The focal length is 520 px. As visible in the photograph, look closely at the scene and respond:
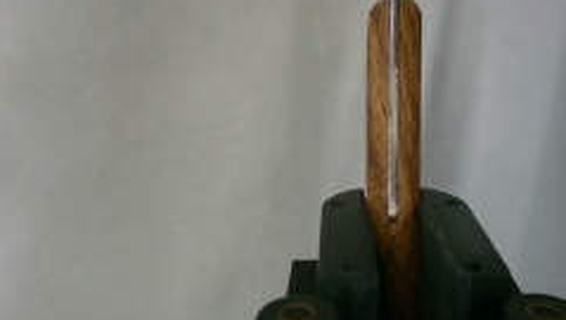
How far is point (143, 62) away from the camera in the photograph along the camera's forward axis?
16.3cm

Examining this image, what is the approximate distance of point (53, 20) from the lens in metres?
0.170

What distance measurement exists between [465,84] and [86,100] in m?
0.112

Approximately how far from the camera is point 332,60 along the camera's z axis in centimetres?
15.3

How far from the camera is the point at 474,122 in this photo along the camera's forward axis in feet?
0.467

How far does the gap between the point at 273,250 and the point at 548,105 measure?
8.8 centimetres

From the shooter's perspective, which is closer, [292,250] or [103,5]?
[292,250]

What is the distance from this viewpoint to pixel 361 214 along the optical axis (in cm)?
8.6

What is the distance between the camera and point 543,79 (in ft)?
0.463

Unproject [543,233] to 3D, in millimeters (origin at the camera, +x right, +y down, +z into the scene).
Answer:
(72, 20, 134)

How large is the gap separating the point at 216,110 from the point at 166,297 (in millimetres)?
56

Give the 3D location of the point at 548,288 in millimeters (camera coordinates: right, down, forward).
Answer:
(73, 35, 131)

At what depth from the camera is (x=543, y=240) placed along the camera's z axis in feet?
0.438

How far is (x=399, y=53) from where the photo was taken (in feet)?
0.278

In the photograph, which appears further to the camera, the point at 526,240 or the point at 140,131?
the point at 140,131

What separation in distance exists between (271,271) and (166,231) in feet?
0.107

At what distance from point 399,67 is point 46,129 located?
4.72 inches

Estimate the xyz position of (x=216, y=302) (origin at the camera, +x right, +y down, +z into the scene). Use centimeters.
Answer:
(-1.8, 4.0, 14.6)

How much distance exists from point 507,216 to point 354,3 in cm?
7.7

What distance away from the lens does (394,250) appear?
8.2 centimetres

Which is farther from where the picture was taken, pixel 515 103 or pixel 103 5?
pixel 103 5
